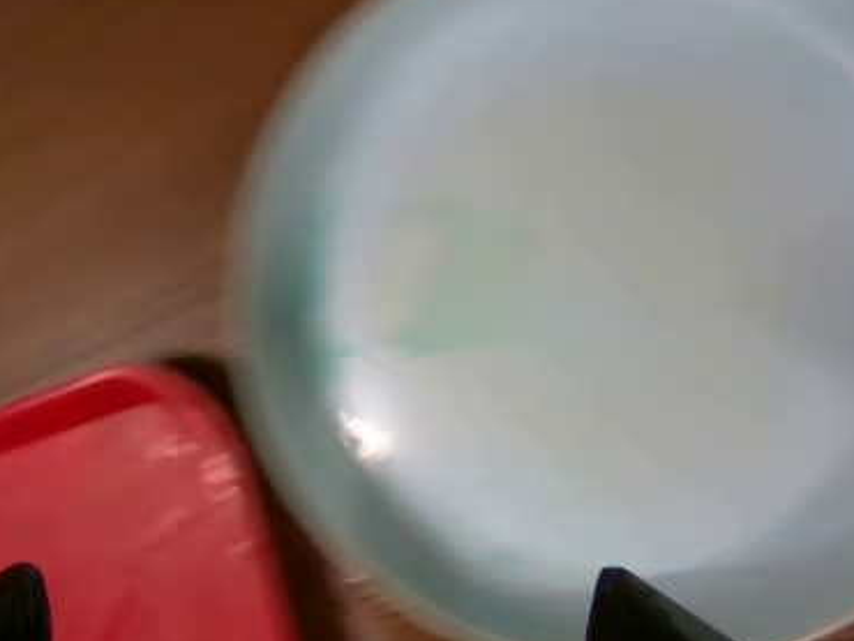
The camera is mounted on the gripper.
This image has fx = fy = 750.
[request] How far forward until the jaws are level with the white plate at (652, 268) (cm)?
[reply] 11.4 centimeters.
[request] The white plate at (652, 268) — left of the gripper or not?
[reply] Nope.
